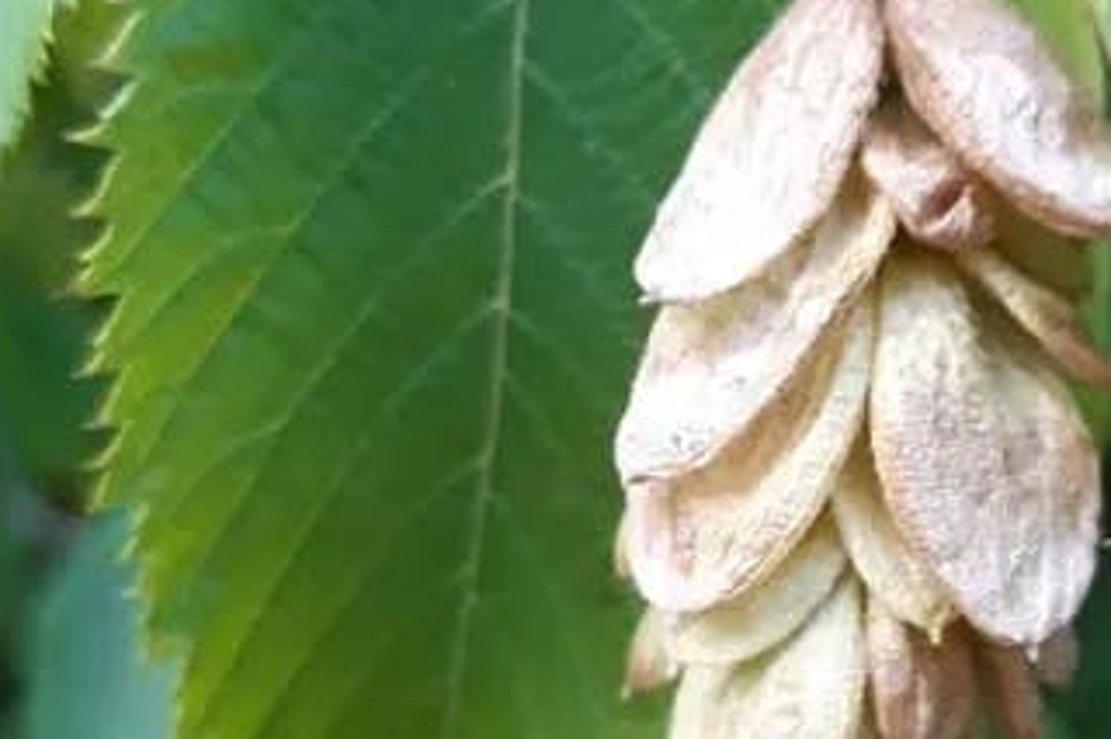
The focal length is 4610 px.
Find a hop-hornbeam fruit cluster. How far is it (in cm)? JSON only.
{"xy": [869, 438], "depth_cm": 20.6}
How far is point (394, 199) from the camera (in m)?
0.231
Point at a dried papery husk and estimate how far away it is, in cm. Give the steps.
Location: (980, 459)
Edge pixels: (897, 251), (1050, 633)
Apparent size = √((1050 − 897)² + (633 − 251)²) = 412 px
True size ≈ 1.8 cm
Depth = focal length × true size / apparent size = 4610 × 1.8 / 412 = 20.1 cm
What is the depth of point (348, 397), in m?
0.234
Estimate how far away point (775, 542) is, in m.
0.205
